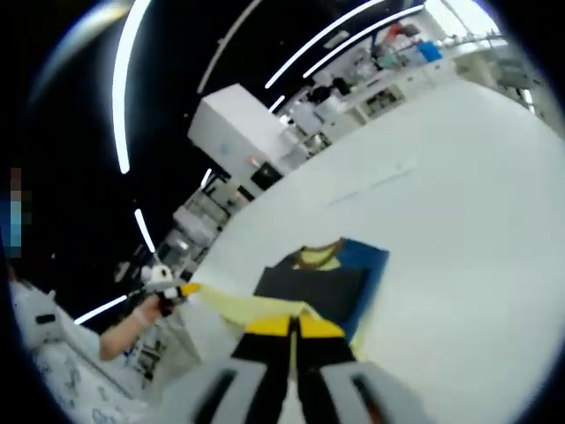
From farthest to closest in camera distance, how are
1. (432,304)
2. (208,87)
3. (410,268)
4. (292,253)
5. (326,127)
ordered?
1. (208,87)
2. (326,127)
3. (292,253)
4. (410,268)
5. (432,304)

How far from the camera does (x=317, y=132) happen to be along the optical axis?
2.20 m

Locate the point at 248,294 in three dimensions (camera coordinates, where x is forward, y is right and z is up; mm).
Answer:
(529, -128, -199)

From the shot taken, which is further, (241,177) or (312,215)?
(241,177)

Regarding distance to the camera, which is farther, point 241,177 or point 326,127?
point 241,177

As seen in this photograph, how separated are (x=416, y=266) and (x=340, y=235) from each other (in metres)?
0.20

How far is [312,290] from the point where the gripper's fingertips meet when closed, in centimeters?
19.5

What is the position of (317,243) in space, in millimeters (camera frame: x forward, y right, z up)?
(448, 65, -35)

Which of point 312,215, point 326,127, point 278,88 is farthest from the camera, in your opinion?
point 278,88

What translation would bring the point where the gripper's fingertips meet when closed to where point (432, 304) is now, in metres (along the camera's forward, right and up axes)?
(0.033, 0.159, -0.035)

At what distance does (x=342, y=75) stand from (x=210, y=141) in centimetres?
481.5

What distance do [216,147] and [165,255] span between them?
13.692ft

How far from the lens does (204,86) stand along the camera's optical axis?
2.08 m

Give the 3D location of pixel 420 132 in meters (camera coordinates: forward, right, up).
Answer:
(0.398, 0.391, 0.293)

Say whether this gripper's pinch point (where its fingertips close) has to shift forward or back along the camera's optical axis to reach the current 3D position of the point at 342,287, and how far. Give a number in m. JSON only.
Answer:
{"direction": "forward", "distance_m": 0.144}

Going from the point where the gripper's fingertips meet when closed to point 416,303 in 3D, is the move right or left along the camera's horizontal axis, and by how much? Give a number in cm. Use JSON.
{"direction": "right", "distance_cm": 14.7}

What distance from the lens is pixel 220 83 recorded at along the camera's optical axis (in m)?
2.74

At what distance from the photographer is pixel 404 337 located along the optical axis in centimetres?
16.1

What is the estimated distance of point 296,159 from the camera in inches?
121.29

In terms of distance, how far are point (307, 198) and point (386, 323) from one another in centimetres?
57.4

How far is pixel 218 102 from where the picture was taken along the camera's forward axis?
7.807 feet

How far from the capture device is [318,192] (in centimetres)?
67.6

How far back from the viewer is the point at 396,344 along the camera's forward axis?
163 millimetres

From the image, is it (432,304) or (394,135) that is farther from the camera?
(394,135)

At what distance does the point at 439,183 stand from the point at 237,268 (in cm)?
78.1

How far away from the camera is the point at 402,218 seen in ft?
0.95

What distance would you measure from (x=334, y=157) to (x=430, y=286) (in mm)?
763
